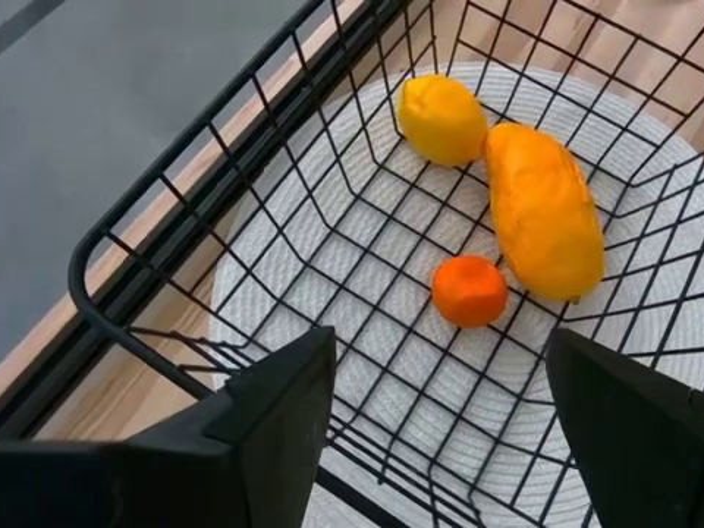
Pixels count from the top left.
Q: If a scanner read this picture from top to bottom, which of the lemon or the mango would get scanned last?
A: the mango
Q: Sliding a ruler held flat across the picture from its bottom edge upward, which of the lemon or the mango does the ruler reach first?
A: the mango
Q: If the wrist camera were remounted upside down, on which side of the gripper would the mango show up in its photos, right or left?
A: left
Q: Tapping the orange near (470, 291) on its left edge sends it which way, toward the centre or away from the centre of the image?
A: away from the centre
